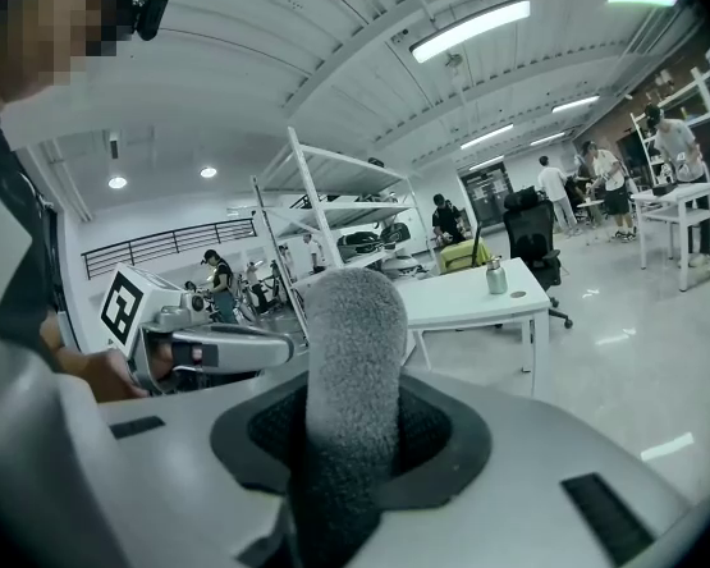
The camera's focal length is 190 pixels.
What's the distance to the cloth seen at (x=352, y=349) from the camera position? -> roughly 0.07 m
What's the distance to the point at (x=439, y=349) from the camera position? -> roughly 1.73 m
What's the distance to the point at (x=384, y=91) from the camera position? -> roughly 1.80 m
